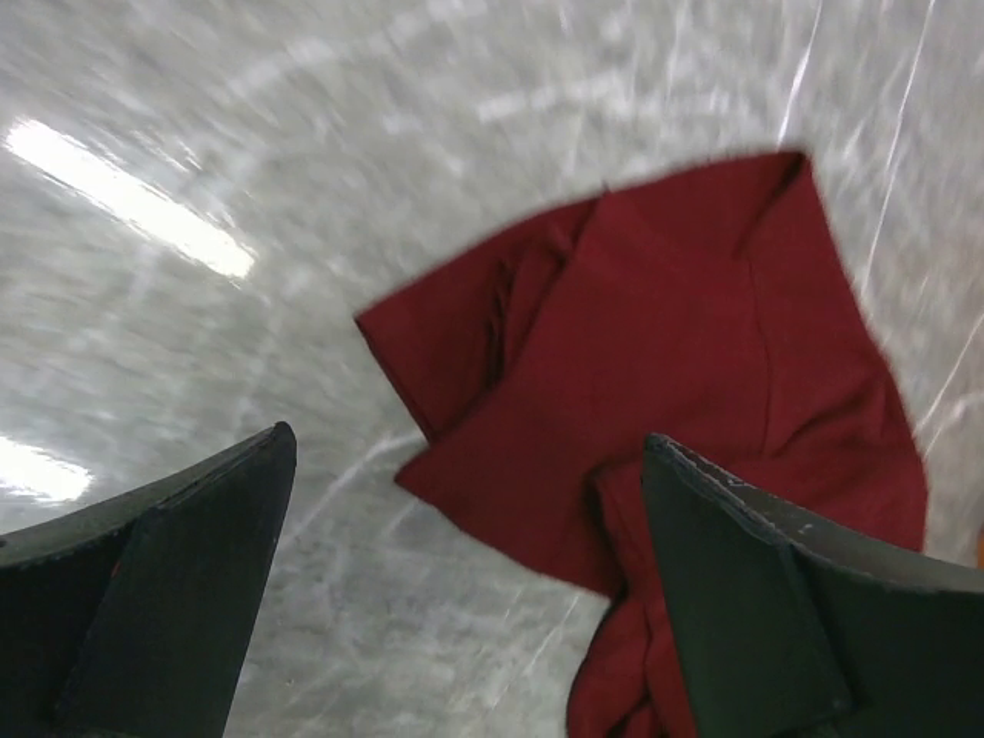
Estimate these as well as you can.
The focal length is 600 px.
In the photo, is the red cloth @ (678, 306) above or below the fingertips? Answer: above
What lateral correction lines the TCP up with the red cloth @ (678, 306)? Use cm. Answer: 9.7 cm to the right
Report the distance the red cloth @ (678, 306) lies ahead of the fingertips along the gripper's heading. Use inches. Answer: 5.2 in
